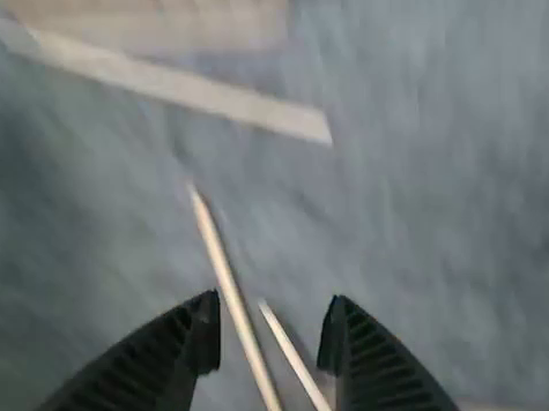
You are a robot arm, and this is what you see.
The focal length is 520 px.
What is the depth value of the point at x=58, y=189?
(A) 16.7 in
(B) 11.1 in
B

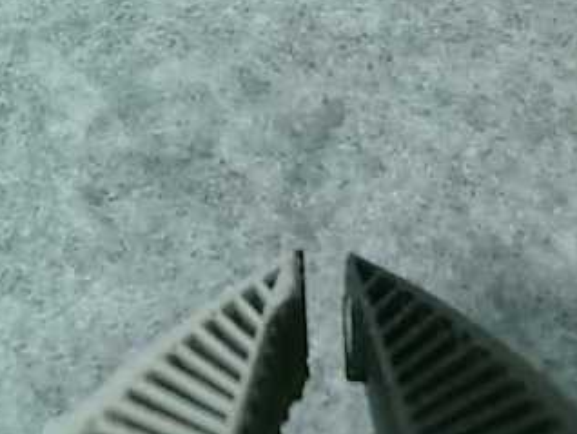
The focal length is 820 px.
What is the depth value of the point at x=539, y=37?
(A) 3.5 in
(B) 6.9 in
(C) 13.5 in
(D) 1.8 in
B

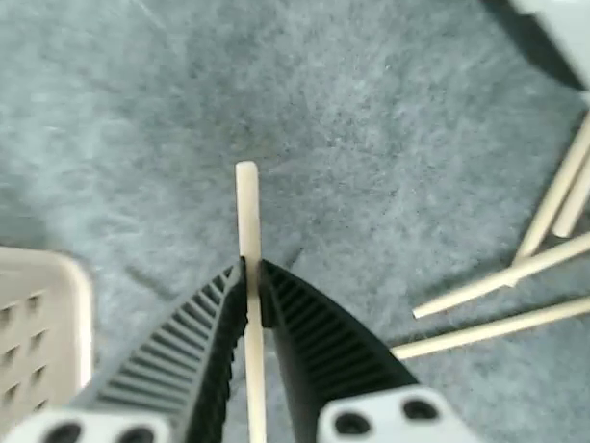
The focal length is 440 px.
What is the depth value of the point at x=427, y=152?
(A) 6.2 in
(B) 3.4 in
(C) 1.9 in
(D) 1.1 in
A

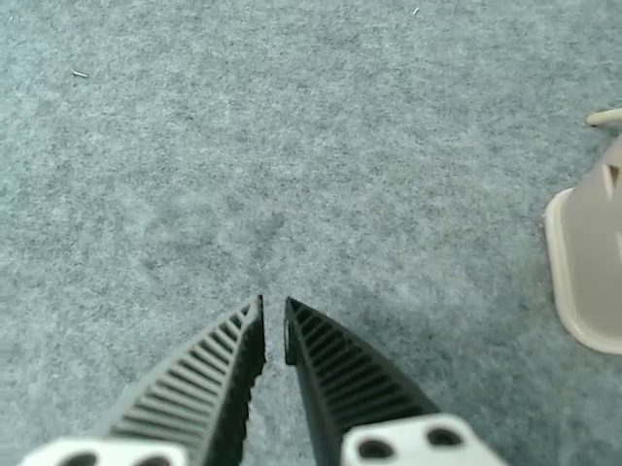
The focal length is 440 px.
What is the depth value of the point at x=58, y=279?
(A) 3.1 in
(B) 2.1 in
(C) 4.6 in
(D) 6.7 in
D

